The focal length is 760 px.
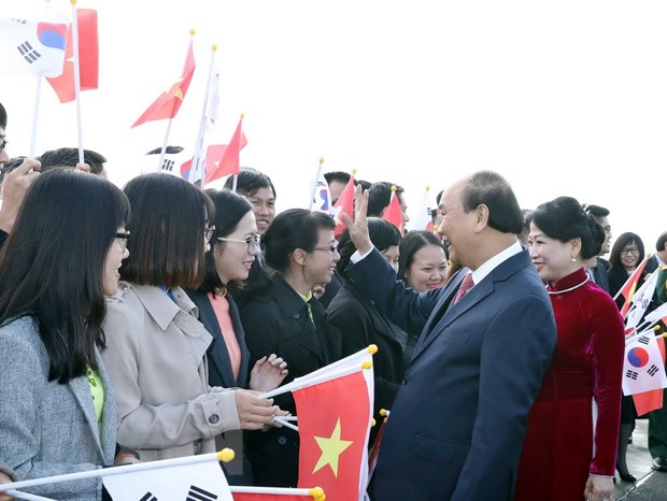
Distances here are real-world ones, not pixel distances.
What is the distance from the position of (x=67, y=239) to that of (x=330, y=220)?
7.21 feet

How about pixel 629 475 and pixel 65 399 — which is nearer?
pixel 65 399

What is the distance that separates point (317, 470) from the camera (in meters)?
2.90

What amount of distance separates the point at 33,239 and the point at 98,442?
0.61 m

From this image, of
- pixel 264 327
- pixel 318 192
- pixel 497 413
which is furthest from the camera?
pixel 318 192

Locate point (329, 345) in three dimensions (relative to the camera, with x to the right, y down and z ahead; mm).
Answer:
(-20, 512, 4078)

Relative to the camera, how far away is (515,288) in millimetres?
2781

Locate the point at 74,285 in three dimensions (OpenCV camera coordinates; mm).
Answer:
(-728, 98, 2133)

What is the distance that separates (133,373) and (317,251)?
160 centimetres

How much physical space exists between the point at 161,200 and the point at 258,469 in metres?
1.54

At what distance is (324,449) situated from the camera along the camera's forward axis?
292 cm

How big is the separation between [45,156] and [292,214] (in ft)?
4.29

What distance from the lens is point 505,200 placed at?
118 inches

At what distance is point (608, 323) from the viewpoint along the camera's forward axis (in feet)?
12.2

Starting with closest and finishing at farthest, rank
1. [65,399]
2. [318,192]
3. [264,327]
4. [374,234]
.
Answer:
[65,399] < [264,327] < [374,234] < [318,192]

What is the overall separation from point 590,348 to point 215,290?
184cm

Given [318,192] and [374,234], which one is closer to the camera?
[374,234]

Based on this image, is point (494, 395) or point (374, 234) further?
point (374, 234)

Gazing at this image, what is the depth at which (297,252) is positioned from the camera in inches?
161

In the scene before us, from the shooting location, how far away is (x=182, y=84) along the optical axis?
4645mm

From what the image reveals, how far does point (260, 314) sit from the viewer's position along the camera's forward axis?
3850 millimetres

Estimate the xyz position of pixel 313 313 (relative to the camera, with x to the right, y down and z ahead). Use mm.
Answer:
(-108, 340, 4102)

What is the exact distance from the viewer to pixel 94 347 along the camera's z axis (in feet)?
7.49
